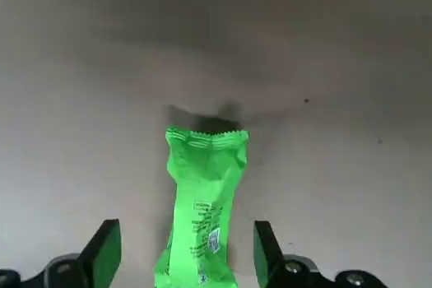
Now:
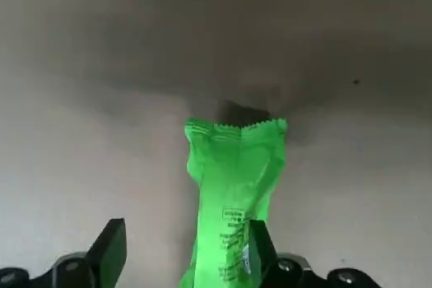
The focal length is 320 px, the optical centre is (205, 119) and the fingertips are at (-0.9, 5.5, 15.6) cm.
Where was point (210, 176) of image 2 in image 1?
[185, 175]
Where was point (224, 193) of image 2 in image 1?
[196, 189]
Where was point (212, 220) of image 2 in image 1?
[185, 210]
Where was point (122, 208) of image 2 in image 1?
[108, 202]
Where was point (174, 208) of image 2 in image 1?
[152, 199]
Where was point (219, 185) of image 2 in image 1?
[192, 182]
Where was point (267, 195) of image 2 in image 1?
[231, 190]
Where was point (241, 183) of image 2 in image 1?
[210, 180]
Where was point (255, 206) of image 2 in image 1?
[221, 198]
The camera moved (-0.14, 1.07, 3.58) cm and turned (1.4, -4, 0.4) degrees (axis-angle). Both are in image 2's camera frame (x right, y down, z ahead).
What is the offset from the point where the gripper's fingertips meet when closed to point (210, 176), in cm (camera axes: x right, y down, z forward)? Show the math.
Same point in image 1: (185, 175)
Lens distortion: small
Corrected for the turn = (185, 175) rotated by (-1.4, 4, -0.4) degrees = (208, 183)
Parallax in y = 183 - 176 = 7 px, too small to triangulate
Depth by eye ≈ 14.4 cm
Right of the camera = (x - centre x) × depth / focal length = (210 - 205) × 14.4 / 320 = 0.2 cm
Down from the camera = (y - centre y) × depth / focal length = (176 - 119) × 14.4 / 320 = 2.6 cm
From the fingertips = (right, down, depth) - fingertips = (0.2, 2.6, 14.4) - (-0.9, 5.5, 15.6) = (1.1, -2.9, -1.2) cm
Between the fingers? no
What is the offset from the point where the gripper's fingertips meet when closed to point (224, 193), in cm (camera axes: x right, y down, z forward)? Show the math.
Same point in image 1: (196, 189)
Lens distortion: small
Corrected for the turn = (196, 189) rotated by (-1.4, 4, -0.4) degrees = (219, 197)
Parallax in x = 219 - 224 = -5 px, too small to triangulate
Depth by eye ≈ 14.4 cm
Right of the camera = (x - centre x) × depth / focal length = (224 - 205) × 14.4 / 320 = 0.9 cm
Down from the camera = (y - centre y) × depth / focal length = (193 - 119) × 14.4 / 320 = 3.3 cm
From the fingertips = (right, down, depth) - fingertips = (0.9, 3.3, 14.4) - (-0.9, 5.5, 15.6) = (1.8, -2.2, -1.2) cm
Between the fingers? no
